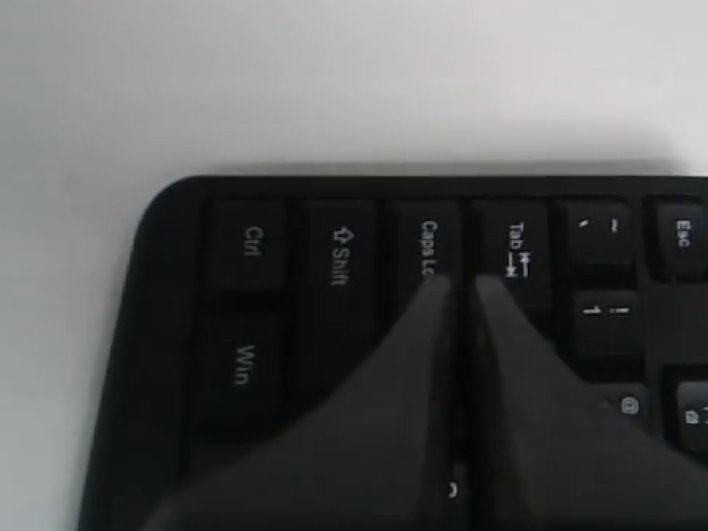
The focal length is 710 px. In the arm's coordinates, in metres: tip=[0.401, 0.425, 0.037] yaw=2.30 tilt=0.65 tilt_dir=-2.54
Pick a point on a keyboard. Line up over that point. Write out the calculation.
Keyboard: pixel (268, 284)
Spot straight below the gripper: (434, 368)
Offset right in the image ≈ -0.037 m
Offset up in the image ≈ 0.016 m
Image right, in the arm's axes = (cos(yaw), sin(yaw)) = (cos(2.30), sin(2.30)) = (-0.666, 0.746)
Image up, in the arm's axes = (-sin(yaw), cos(yaw)) = (-0.746, -0.666)
Move = offset right × image right + offset up × image up = -0.037 × (-0.666, 0.746) + 0.016 × (-0.746, -0.666) = (0.013, -0.038) m
New position = tip + move = (0.401, 0.425) + (0.013, -0.038) = (0.414, 0.387) m
Length of the move = √(0.013² + (-0.038)²) = 0.040 m
Lined up before the move (within 0.02 m)? 0.040 ≥ 0.02, so no
